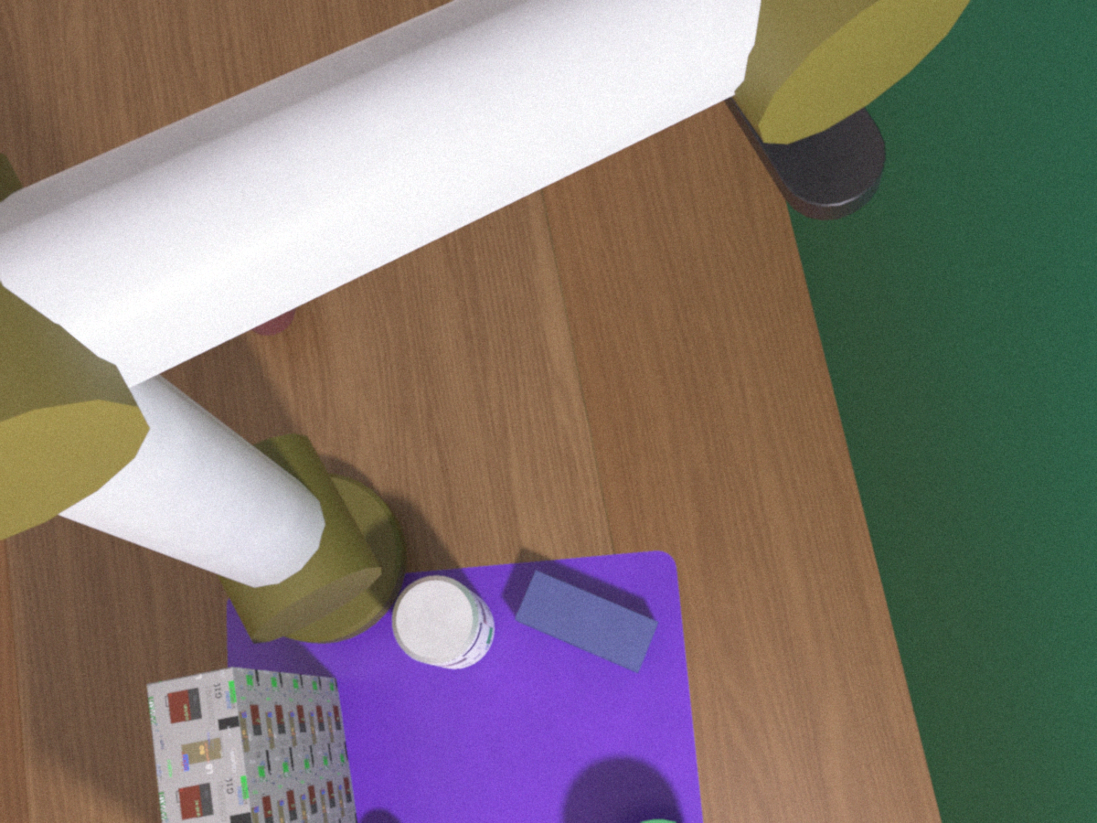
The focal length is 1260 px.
Of the spot at (960, 393) and the block at (586, 621), the one in front from the camera's view is the block at (586, 621).
Of the can at (442, 623) and the spot at (70, 69), the one in front from the camera's view is the can at (442, 623).
Of the spot at (365, 498) and the spot at (38, 443), the one in front from the camera's view is the spot at (38, 443).
